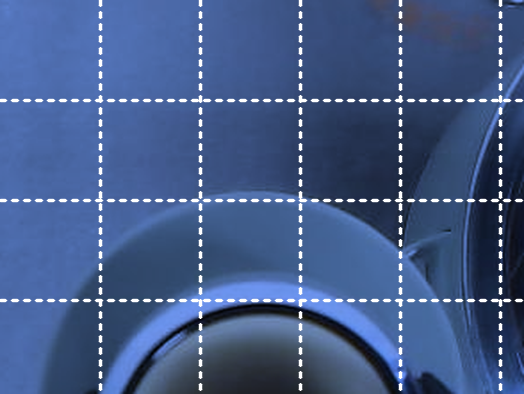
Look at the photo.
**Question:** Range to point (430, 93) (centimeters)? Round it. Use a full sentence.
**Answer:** The camera is separated from point (430, 93) by 42 cm.

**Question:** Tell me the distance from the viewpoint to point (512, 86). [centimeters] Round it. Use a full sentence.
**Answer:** Measured from the camera, point (512, 86) is 27 cm away.

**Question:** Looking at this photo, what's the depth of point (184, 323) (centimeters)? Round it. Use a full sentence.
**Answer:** The distance between the lens and point (184, 323) is 10 cm.

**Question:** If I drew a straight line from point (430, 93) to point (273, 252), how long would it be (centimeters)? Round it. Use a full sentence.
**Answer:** A straight line from point (430, 93) to point (273, 252) would be 32 cm long.

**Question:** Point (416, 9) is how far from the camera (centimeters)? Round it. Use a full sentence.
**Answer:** In this image, the depth of point (416, 9) is roughly 43 cm.

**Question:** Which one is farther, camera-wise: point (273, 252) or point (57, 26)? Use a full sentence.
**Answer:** When point (273, 252) and point (57, 26) are compared by camera distance, the farther is point (57, 26).

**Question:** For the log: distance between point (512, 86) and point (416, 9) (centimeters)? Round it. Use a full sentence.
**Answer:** Taking depth into account, point (512, 86) and point (416, 9) are 17 cm apart.

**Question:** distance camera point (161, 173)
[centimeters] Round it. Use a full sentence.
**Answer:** In this image, the depth of point (161, 173) is roughly 42 cm.

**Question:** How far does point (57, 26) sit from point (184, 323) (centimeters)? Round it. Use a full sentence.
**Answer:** Point (184, 323) and point (57, 26) are 37 cm apart.

